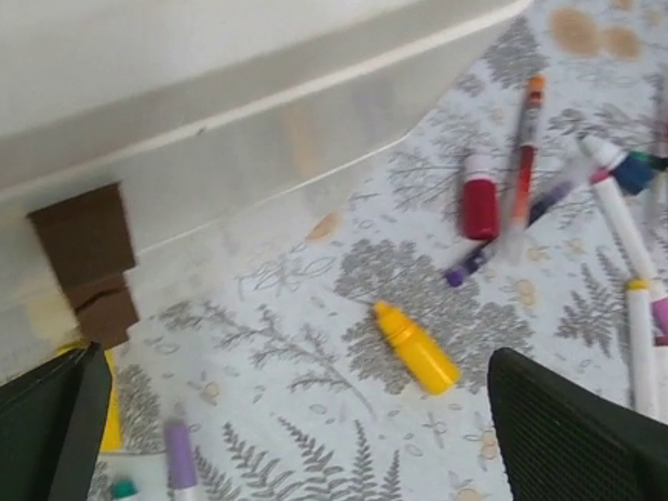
- which one is more distant the point at (252, 394) or the point at (595, 454)
Tell me briefly.
- The point at (252, 394) sits farther back.
- What distance is there between the point at (252, 394) and the point at (277, 377)? A rough figure will do. Tell me briefly.
- Around 16 mm.
- how much farther is the point at (317, 323) compared to the point at (71, 105)
A rough figure will do. Tell me briefly.
- Roughly 263 mm farther from the camera.
- For this image, determine the depth of the point at (404, 500). A rough figure will do. Tell me briefly.
- It's 359 mm away.
